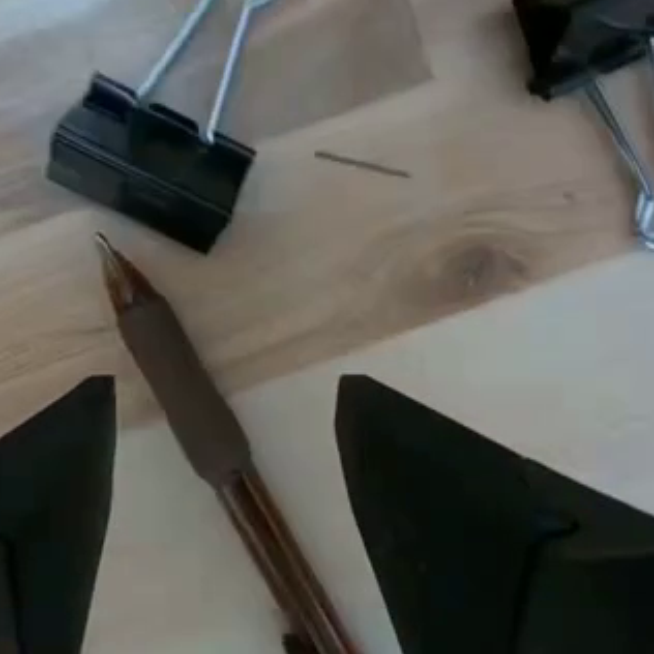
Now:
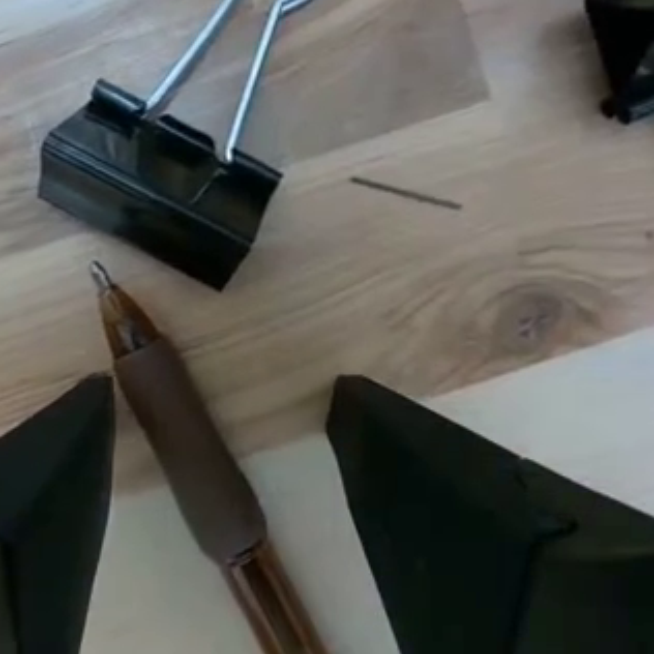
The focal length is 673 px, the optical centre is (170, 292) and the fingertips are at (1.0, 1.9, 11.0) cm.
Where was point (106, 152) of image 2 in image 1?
[103, 137]
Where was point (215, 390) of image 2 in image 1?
[205, 339]
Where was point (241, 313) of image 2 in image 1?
[225, 272]
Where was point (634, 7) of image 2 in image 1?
[549, 3]
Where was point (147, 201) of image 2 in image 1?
[141, 179]
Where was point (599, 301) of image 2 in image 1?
[527, 252]
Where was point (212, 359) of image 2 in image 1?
[201, 312]
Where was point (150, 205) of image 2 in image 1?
[143, 183]
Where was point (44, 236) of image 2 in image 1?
[52, 211]
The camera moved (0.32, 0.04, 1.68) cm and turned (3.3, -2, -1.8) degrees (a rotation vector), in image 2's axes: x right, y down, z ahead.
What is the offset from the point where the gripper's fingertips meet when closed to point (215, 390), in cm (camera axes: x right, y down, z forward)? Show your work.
Same point in image 1: (205, 339)
Lens distortion: small
With the camera's turn undone = (205, 339) rotated by (-3.3, 2, 1.8) degrees = (227, 380)
Disparity in x = 227 - 215 = 12 px
Pixels from centre = 227 - 170 = 57 px
Depth = (focal length · move right - pixels from centre · move ahead) / disparity = (673 · 0.32 - 57 · 1.68) / 12 = (215.36 - 95.76) / 12 = 119.6 / 12 = 10.0 cm
Right of the camera = (x - centre x) · depth / focal length = (215 - 170) · 10.0 / 673 = 0.7 cm
Down from the camera = (y - centre y) · depth / focal length = (390 - 292) · 10.0 / 673 = 1.5 cm
From the fingertips = (right, down, depth) - fingertips = (0.7, 1.5, 10.0) - (1.0, 1.9, 11.0) = (-0.3, -0.4, -1.0) cm
If I closed now, would that point be between the fingertips? yes
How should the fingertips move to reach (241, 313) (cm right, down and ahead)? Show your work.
Same point in image 1: (225, 272)
Lens distortion: small
With the camera's turn undone = (225, 272) rotated by (-3.3, 2, 1.8) degrees = (249, 313)
Disparity in x = 249 - 241 = 8 px, too small to triangulate
Depth by eye ≈ 10.5 cm
Right of the camera = (x - centre x) · depth / focal length = (241 - 170) · 10.5 / 673 = 1.1 cm
Down from the camera = (y - centre y) · depth / focal length = (313 - 292) · 10.5 / 673 = 0.3 cm
From the fingertips = (right, down, depth) - fingertips = (1.1, 0.3, 10.5) - (1.0, 1.9, 11.0) = (0.1, -1.6, -0.5) cm
If I closed now, would that point be between the fingertips? maybe
